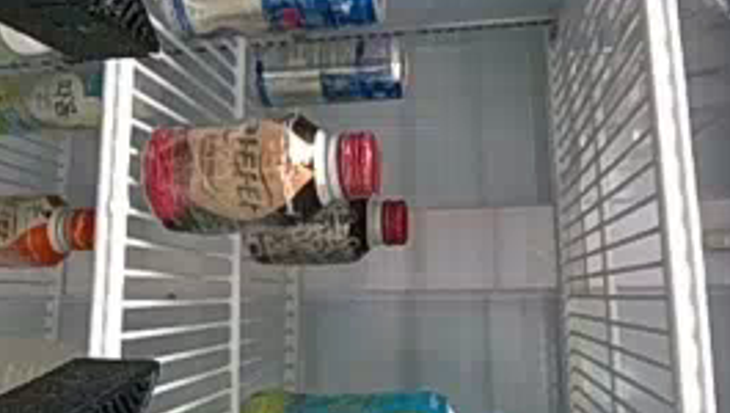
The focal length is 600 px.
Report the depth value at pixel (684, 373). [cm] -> That's 25.8 centimetres.
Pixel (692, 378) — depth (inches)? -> Pixel (692, 378) sits about 10.2 inches away.
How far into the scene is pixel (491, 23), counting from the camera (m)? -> Roughly 0.611 metres from the viewpoint.
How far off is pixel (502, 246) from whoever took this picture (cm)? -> About 60.8 centimetres.
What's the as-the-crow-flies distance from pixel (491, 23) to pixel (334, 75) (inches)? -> Around 8.2 inches, point to point.
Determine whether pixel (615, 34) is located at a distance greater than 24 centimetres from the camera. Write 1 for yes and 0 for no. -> 1
